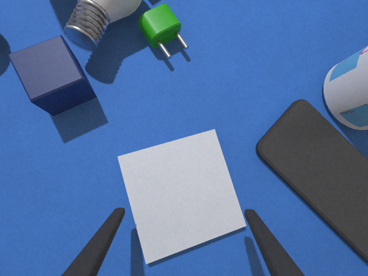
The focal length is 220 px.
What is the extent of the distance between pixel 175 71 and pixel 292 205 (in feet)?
0.538

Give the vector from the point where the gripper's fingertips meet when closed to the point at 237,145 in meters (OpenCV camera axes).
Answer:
(0.049, -0.044, 0.051)

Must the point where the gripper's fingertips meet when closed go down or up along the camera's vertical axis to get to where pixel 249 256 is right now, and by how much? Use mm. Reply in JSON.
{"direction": "down", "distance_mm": 50}

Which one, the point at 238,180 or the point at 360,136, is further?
the point at 360,136

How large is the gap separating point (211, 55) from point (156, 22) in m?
0.060

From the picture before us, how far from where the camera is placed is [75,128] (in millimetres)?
185

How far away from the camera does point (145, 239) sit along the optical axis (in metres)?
0.170

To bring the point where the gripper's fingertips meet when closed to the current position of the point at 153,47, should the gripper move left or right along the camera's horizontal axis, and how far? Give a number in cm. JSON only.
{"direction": "left", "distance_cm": 2.9}

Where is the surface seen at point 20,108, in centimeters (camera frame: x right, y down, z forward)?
(-13.5, -2.4, 18.1)

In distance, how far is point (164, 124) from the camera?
0.643 feet

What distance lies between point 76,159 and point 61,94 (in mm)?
54

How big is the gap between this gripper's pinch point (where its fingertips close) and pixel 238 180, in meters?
0.068

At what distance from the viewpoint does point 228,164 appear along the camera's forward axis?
198 millimetres

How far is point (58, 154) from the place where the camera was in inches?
7.06

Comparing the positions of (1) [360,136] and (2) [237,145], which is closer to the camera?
(2) [237,145]

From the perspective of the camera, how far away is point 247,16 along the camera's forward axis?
22.8 centimetres

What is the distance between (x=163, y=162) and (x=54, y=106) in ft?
0.312

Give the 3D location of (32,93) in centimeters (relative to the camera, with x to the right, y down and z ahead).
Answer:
(-10.2, -3.0, 14.8)

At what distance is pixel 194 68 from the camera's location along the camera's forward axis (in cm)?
21.0

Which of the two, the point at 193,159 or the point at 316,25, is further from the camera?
the point at 316,25

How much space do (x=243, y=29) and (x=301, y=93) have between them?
0.288ft

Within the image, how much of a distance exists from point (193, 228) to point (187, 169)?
0.155ft

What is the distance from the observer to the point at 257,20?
0.753 feet

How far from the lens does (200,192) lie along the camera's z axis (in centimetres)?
18.3

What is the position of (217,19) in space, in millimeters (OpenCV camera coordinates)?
(34, -121, 223)
